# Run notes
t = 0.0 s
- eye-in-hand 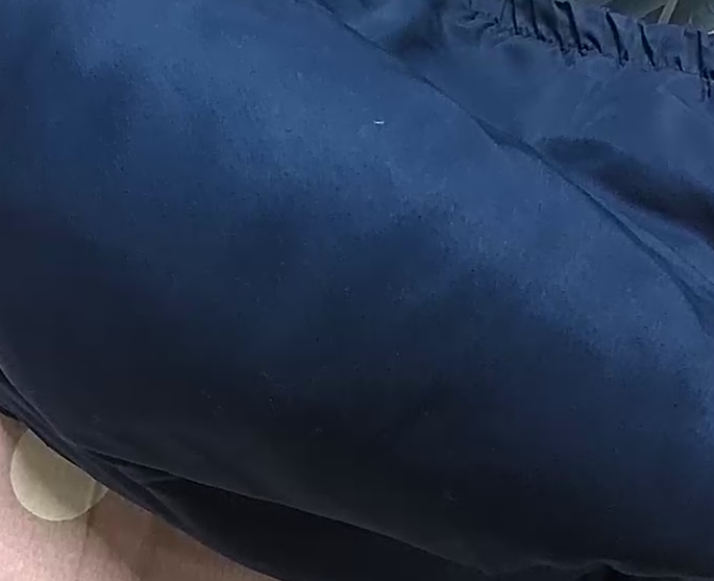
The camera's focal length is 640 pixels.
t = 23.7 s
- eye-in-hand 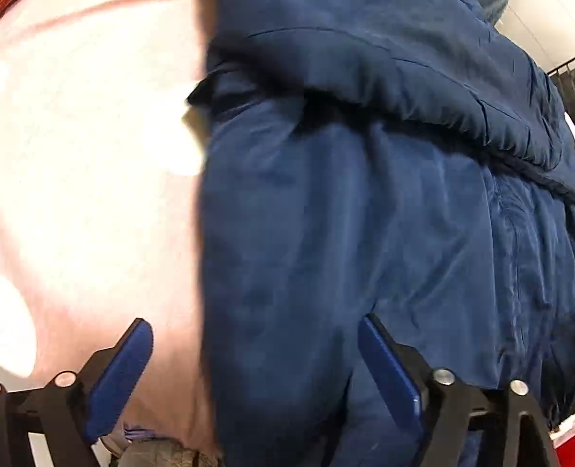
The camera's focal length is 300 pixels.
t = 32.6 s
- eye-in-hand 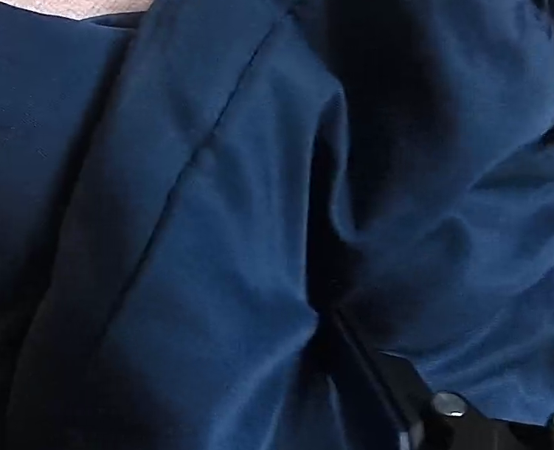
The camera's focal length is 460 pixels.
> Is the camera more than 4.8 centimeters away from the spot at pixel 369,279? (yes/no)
yes
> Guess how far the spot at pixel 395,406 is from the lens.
7.8 centimeters
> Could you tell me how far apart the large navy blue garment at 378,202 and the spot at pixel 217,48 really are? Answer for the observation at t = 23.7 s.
12.9 centimeters
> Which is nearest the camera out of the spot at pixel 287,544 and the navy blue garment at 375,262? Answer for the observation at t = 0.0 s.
the navy blue garment at 375,262
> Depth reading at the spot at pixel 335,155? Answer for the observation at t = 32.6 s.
10.4 centimeters
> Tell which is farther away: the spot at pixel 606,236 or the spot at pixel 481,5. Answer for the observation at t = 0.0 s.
the spot at pixel 481,5
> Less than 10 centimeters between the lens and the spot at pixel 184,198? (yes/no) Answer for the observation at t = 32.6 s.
yes
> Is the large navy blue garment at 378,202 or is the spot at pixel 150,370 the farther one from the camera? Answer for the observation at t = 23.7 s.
the large navy blue garment at 378,202
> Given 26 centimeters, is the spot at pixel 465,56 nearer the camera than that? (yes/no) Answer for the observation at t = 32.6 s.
yes
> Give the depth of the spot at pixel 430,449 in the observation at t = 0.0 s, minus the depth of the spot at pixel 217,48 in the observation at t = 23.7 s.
-2.7 centimeters
